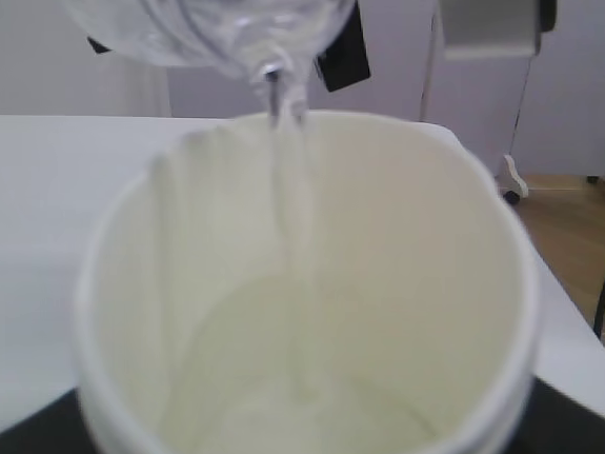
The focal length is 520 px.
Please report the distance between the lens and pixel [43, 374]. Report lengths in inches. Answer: 8.6
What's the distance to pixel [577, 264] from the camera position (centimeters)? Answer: 150.4
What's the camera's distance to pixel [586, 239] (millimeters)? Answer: 1617
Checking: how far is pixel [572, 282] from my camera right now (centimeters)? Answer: 143.3
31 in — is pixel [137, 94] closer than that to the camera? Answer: no
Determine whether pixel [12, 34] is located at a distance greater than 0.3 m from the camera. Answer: yes
